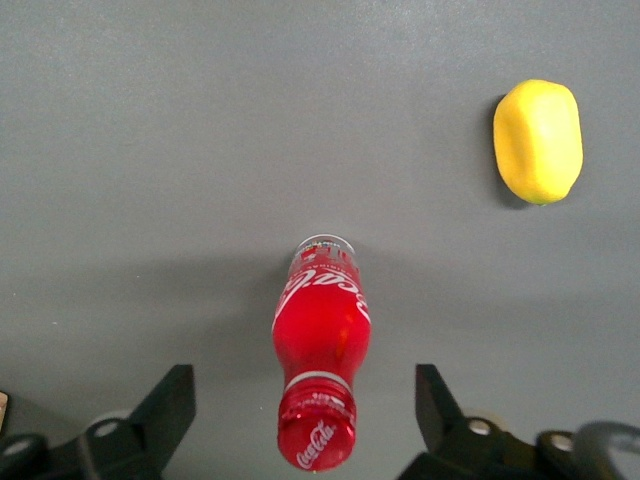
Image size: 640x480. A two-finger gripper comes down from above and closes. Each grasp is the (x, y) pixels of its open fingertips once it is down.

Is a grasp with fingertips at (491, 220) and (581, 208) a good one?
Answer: No

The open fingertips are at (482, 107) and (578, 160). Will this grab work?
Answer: Yes

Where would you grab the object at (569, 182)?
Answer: [[508, 202], [554, 80]]

